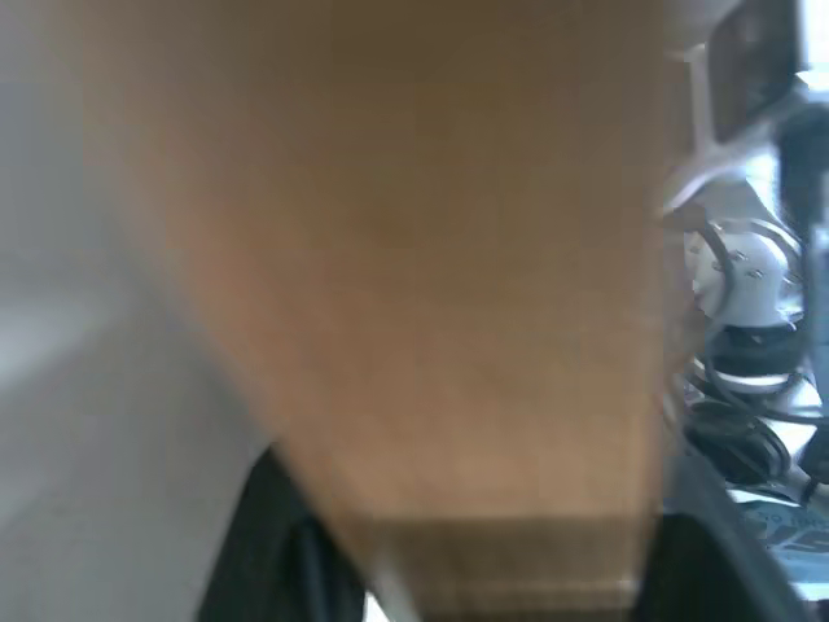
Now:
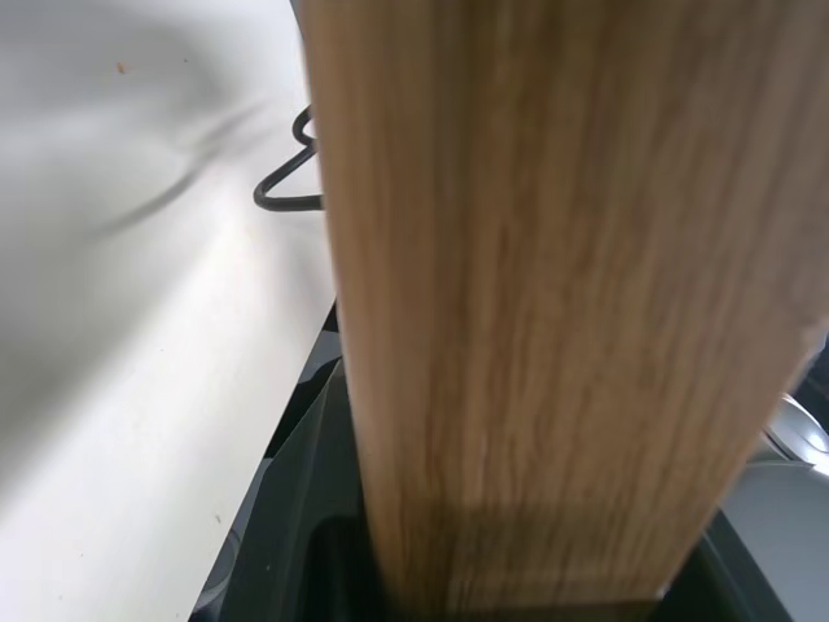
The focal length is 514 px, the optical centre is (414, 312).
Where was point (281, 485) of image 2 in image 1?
on the gripper
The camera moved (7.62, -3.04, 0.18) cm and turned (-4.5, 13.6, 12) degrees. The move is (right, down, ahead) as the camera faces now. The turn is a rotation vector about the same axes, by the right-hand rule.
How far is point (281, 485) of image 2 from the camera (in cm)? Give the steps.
Same point in image 1: it moves with the camera, so can't triangulate
Depth by eye ≈ 6.2 cm
